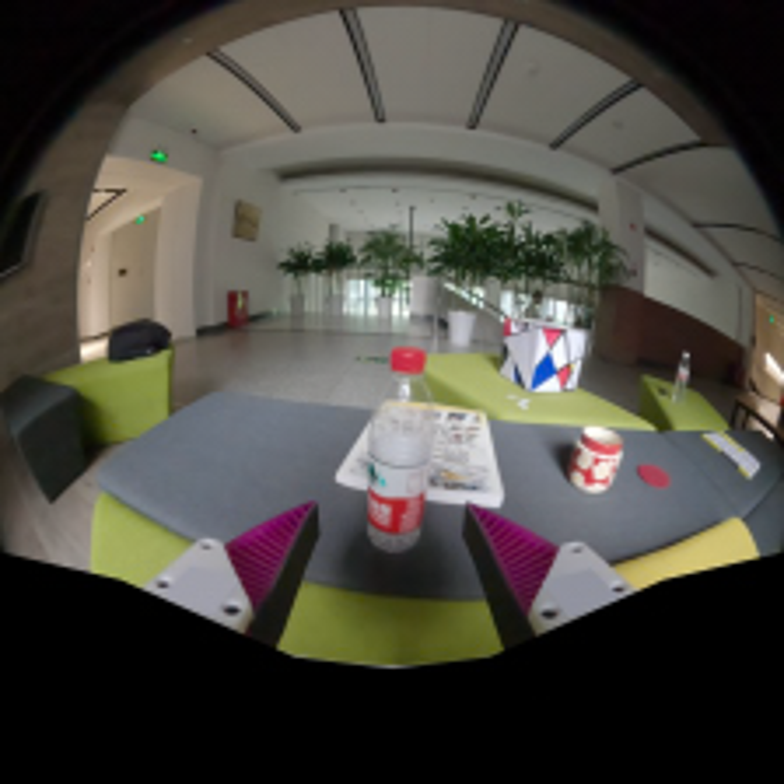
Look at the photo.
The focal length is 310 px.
> A shout from the camera bounces off each object. Which of the bottle at (400, 428) or the magazine sends its echo back quicker?
The bottle
> Of the statements the bottle at (400, 428) is nearer or the magazine is nearer, regarding closeness to the lens, which one holds?
The bottle is nearer
